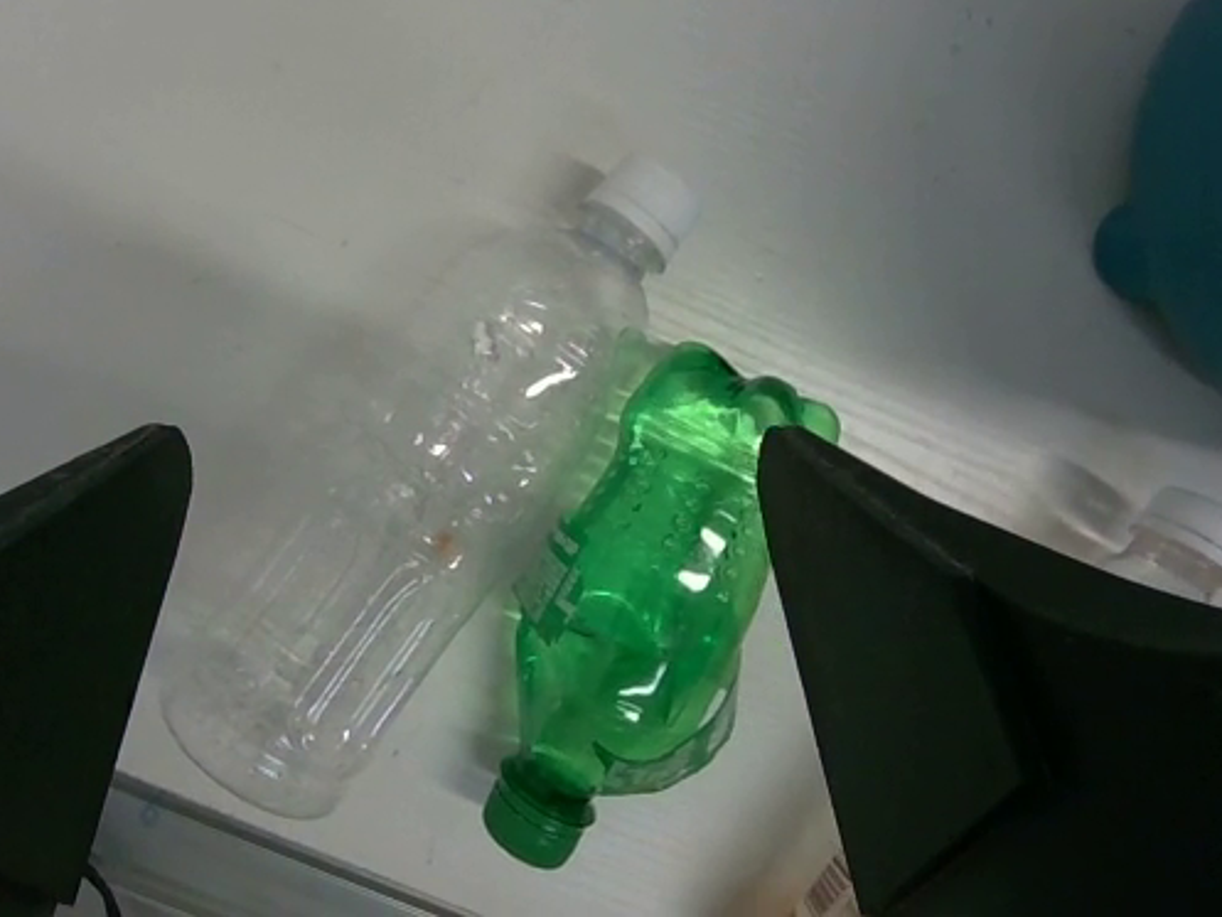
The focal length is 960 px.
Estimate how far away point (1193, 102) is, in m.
0.28
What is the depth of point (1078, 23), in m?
0.33
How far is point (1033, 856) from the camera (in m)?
0.07
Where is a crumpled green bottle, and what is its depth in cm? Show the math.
Pixel: (662, 574)
Opposite edges: (547, 869), (731, 366)
Size in pixels = √((731 − 547)² + (869 − 366)²) = 536 px
Actual size ≈ 15.5 cm
Distance from the camera = focal length × actual size / size in pixels = 960 × 15.5 / 536 = 27.8 cm
